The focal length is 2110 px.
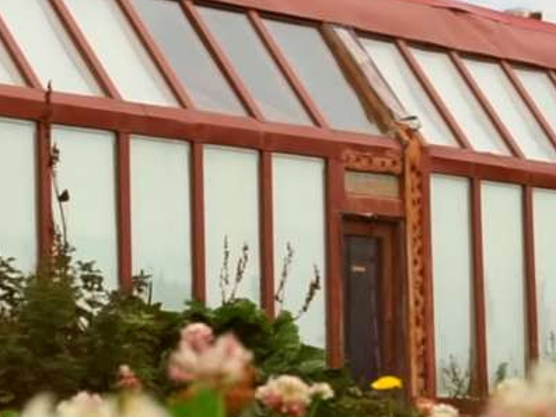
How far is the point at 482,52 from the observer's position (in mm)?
19062

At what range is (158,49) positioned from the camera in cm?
1518

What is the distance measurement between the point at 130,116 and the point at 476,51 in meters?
5.60

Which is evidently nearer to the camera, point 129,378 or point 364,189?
point 129,378

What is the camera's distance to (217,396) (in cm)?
204

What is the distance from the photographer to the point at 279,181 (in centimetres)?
1542

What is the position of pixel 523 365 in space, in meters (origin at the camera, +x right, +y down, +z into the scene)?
(2.05, 1.32, 17.78)

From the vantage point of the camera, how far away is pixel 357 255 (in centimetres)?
1620

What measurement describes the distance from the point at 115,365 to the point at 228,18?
6.11 metres

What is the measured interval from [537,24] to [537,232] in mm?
3302

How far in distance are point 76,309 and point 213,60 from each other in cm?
487

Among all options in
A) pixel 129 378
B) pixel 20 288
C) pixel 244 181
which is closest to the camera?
pixel 129 378

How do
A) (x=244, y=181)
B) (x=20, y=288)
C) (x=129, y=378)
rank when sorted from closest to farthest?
1. (x=129, y=378)
2. (x=20, y=288)
3. (x=244, y=181)

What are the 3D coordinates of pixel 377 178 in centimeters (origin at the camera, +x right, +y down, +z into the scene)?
(77, -23, 1636)

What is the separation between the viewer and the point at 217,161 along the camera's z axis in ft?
49.0

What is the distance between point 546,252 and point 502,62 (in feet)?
7.03

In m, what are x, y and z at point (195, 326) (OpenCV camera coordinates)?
(-0.10, 0.15, 2.61)

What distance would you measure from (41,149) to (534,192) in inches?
223

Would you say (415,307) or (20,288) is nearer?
(20,288)

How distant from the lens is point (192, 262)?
1467cm

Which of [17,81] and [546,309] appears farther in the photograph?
[546,309]

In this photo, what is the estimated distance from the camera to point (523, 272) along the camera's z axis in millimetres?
17826

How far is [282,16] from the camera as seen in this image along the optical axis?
17006mm
